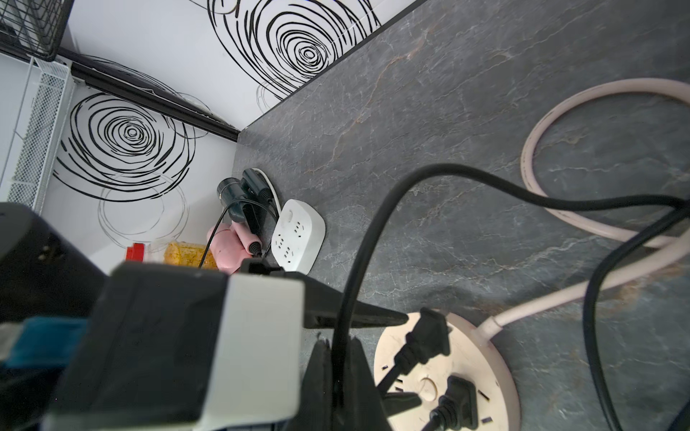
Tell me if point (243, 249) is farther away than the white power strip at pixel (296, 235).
Yes

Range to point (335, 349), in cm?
8 centimetres

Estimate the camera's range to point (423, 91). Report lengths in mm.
276 millimetres

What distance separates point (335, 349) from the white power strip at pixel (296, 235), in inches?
11 inches

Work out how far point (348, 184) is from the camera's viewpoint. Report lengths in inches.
13 inches

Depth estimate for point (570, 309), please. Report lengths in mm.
162 millimetres

